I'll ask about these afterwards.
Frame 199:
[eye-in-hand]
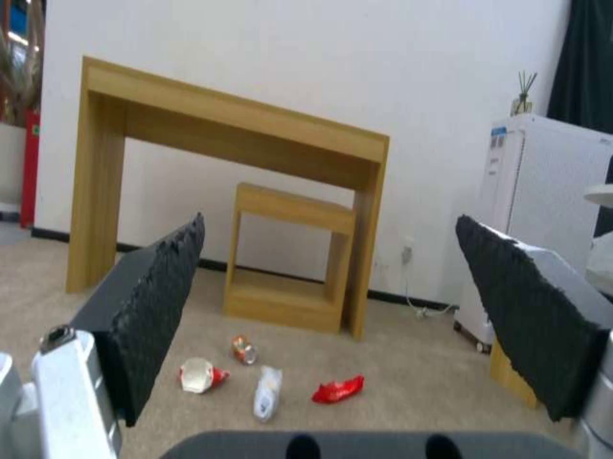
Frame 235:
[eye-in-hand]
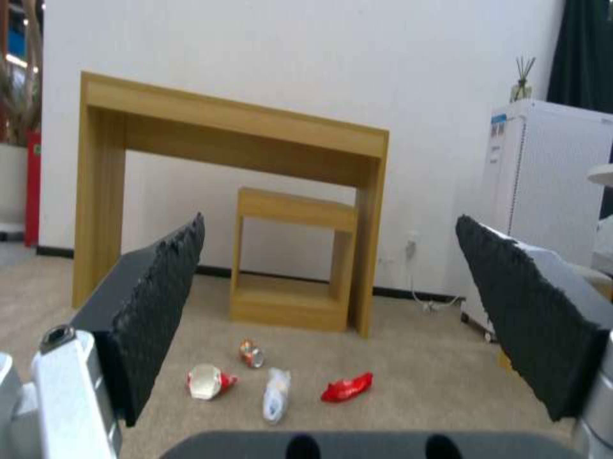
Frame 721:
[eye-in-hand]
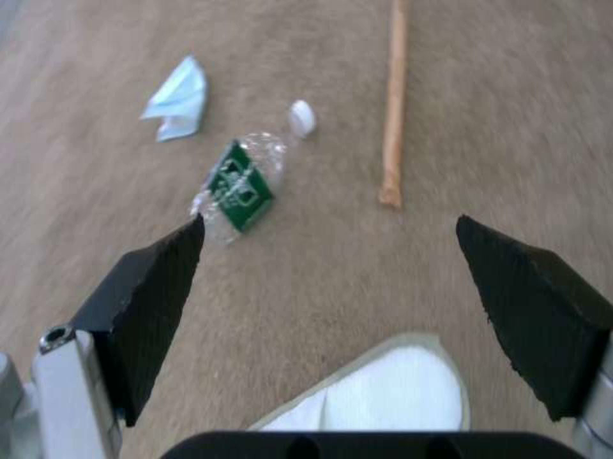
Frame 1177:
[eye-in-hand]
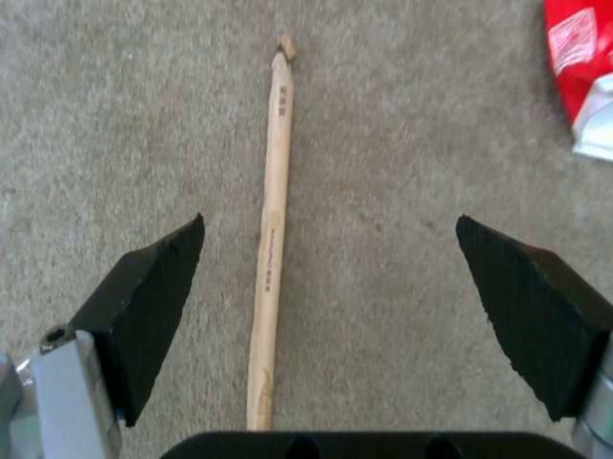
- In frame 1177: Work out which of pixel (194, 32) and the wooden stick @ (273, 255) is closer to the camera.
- the wooden stick @ (273, 255)
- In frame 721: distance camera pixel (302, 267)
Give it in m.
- about 0.35 metres
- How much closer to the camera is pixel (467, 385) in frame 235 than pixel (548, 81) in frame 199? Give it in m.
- 0.96 metres
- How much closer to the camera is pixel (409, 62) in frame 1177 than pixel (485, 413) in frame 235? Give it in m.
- 0.84 metres
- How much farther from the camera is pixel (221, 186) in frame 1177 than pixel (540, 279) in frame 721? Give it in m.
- 0.17 metres
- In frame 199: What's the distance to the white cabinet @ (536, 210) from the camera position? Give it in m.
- about 1.63 metres
